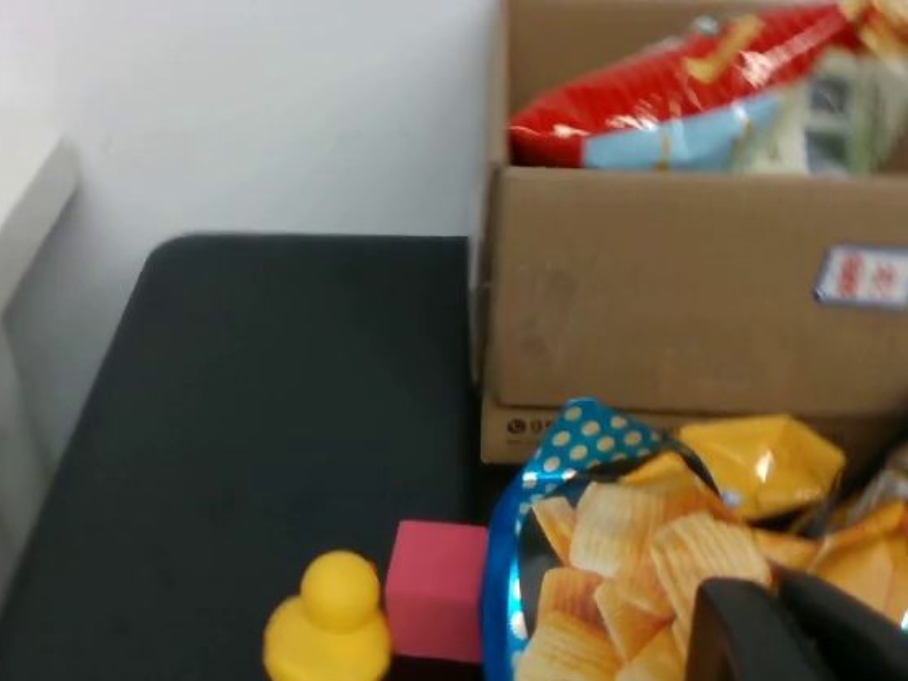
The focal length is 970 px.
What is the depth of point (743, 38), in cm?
43.3
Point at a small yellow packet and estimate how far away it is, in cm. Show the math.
Location: (769, 465)
Edges: (756, 418), (770, 516)
Apparent span = sqrt((770 - 756)**2 + (516 - 418)**2) = 99 px
True span ~ 3.6 cm
Distance = focal length * true span / apparent span = 970 * 3.6 / 99 = 35.3 cm
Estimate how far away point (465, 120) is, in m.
0.580
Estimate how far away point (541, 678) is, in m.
0.267
